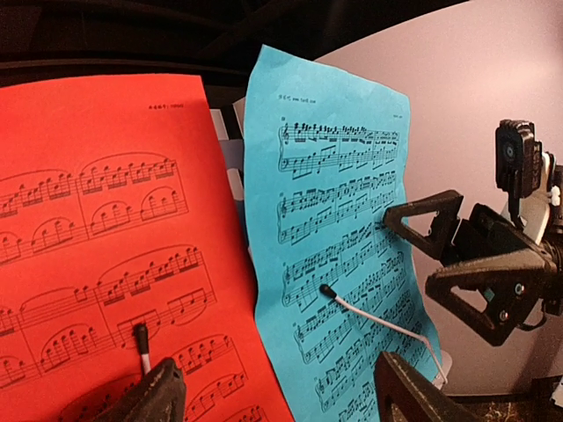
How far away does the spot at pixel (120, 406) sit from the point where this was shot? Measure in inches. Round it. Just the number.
2
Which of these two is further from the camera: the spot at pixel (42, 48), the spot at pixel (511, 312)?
spot at pixel (42, 48)
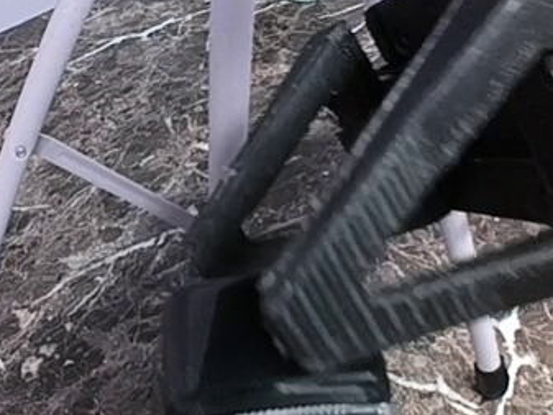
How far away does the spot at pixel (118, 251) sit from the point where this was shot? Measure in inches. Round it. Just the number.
14
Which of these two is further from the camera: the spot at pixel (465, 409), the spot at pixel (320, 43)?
spot at pixel (465, 409)
